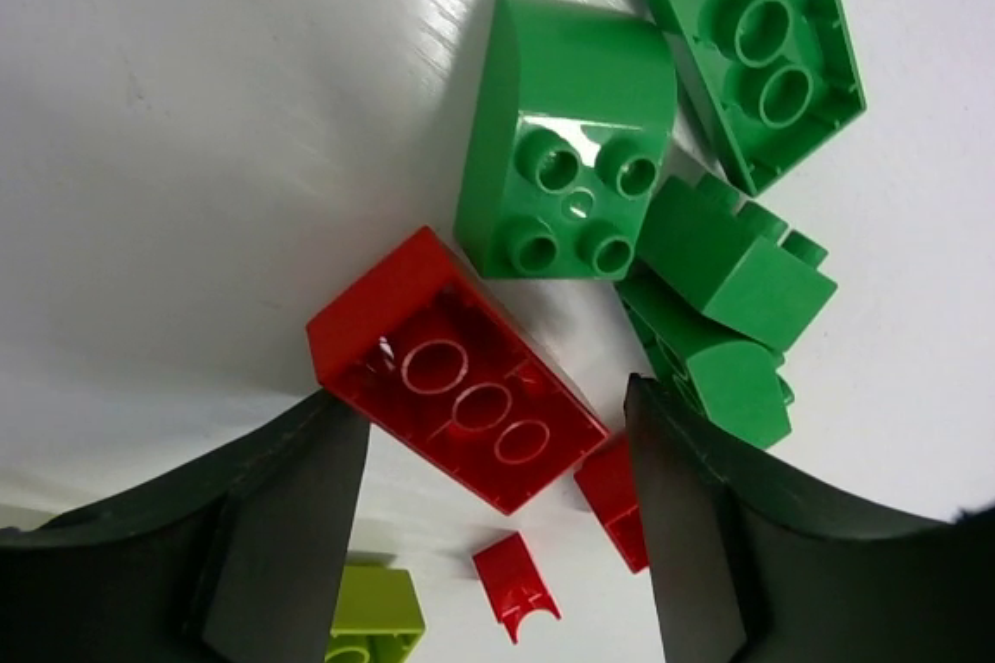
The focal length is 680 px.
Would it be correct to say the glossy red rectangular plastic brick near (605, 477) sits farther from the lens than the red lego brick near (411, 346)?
yes
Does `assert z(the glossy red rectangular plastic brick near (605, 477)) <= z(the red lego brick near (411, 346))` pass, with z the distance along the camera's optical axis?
no
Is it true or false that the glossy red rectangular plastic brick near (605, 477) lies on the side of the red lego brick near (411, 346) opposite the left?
true
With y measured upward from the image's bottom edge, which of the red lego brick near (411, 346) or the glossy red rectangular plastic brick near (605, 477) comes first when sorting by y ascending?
the glossy red rectangular plastic brick
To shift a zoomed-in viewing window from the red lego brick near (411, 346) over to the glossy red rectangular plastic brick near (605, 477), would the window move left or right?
right
